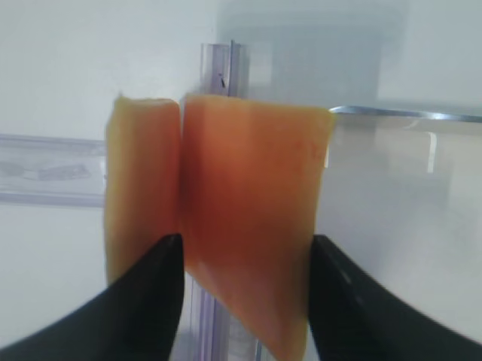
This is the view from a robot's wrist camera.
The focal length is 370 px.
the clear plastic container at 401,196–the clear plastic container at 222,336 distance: 12.3cm
